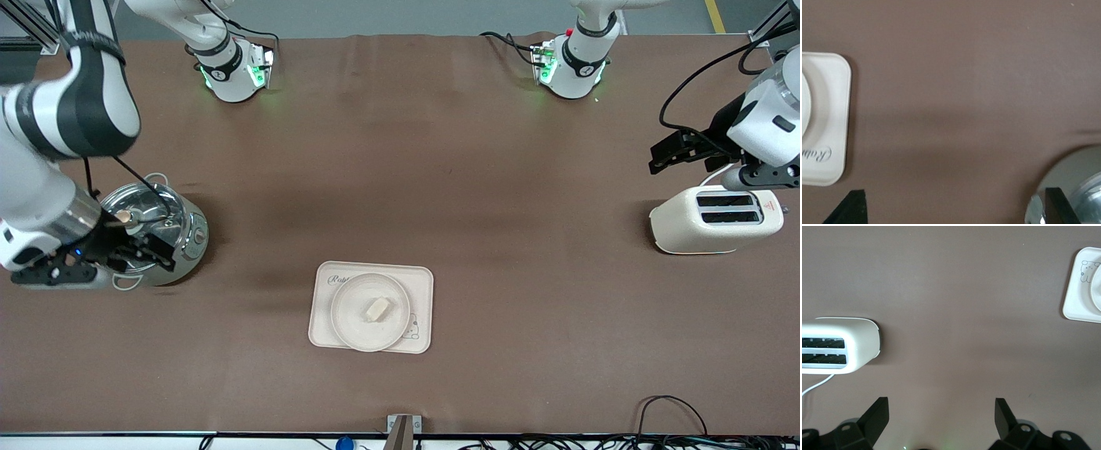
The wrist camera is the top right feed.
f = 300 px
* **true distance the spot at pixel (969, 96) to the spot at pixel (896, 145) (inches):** 5.8
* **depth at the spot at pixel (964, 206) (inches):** 20.1
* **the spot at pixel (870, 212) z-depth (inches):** 21.0
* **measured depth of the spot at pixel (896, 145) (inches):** 20.5
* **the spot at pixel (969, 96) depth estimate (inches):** 19.6
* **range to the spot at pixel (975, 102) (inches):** 19.6
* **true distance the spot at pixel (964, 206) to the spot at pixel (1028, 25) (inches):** 12.4
